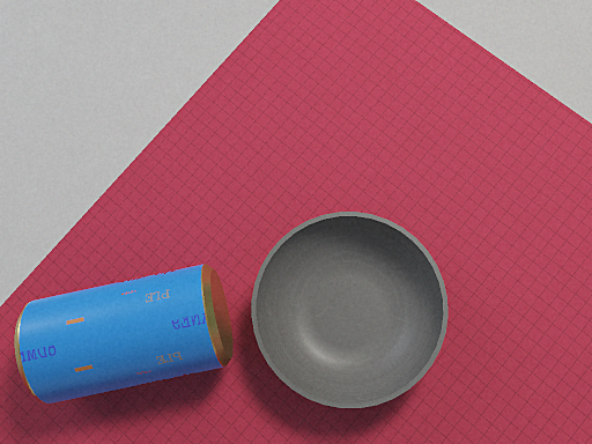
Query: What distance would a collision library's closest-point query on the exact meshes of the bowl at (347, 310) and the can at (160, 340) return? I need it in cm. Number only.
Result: 1.8
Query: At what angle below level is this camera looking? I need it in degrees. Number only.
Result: 77
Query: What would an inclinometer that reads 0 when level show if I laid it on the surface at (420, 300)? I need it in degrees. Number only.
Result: 45
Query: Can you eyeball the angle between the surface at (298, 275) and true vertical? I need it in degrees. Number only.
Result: 56
